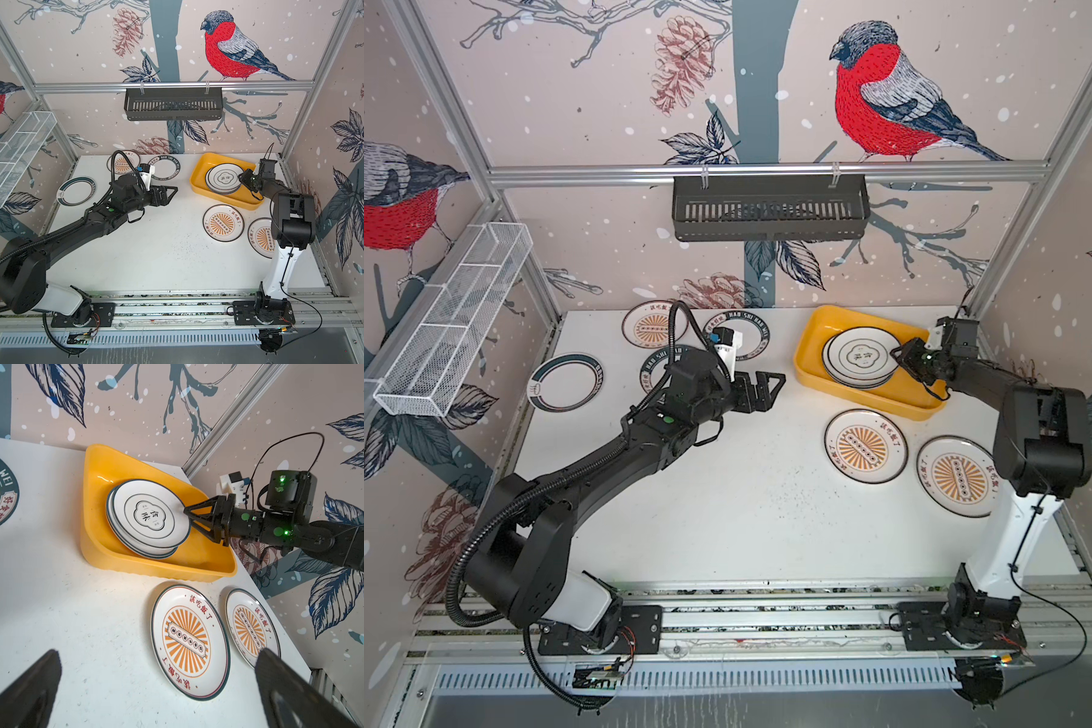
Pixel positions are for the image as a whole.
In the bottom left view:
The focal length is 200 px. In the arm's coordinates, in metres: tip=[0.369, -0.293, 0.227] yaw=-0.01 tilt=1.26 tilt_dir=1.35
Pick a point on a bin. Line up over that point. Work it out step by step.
Bin: at (94, 490)
Going straight down, the gripper lands at: (50, 707)
Error right in the image ≈ -0.026 m, ignoring height (the point only appears right of the landing spot because of the viewpoint)
Error up in the image ≈ 0.334 m
Image right, in the arm's axes = (cos(yaw), sin(yaw)) = (cos(-0.01), sin(-0.01)) = (1.000, -0.010)
Image up, in the arm's axes = (-sin(yaw), cos(yaw)) = (0.010, 1.000)
Move = error right * image right + error up * image up = -0.026 * (1.000, -0.010) + 0.334 * (0.010, 1.000) = (-0.023, 0.334) m
Target = tip + move = (0.369, -0.293) + (-0.023, 0.334) = (0.346, 0.041) m
Length of the move = sqrt((-0.023)^2 + 0.334^2) = 0.335 m
Lined up before the move (within 0.02 m)? 0.335 >= 0.02, so no
